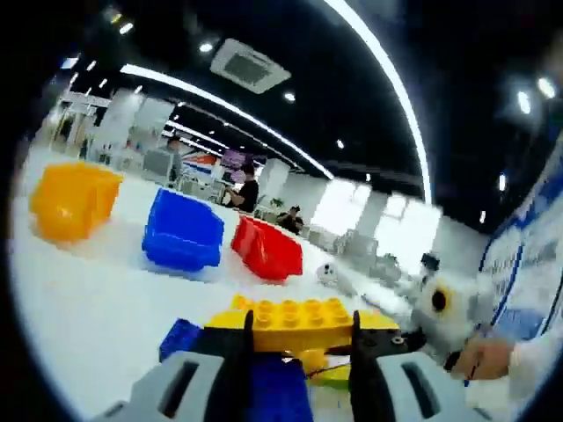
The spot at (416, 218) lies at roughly 12.2 feet from the camera.
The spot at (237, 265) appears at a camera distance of 1.2 feet.
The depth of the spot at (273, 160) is 19.4 feet.
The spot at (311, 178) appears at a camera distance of 19.3 feet.
